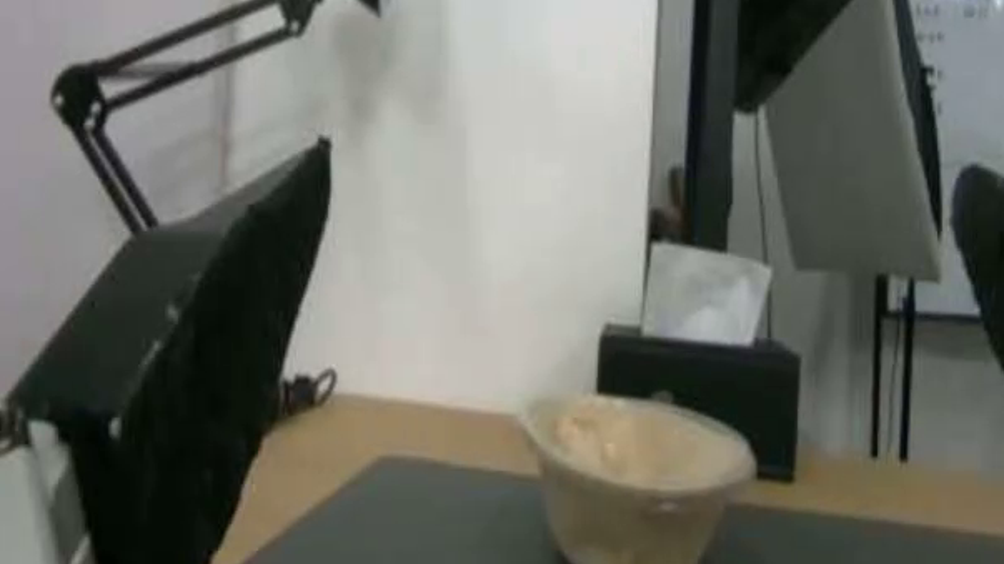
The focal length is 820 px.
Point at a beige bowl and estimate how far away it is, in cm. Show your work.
Pixel: (613, 521)
Edge pixels: (522, 422), (712, 535)
Apparent span = sqrt((712 - 522)^2 + (535 - 422)^2) = 221 px
True span ≈ 14.2 cm
Depth = focal length * true span / apparent span = 820 * 14.2 / 221 = 52.7 cm
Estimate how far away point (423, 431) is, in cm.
85.0
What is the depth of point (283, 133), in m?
1.019
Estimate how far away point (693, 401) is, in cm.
80.1
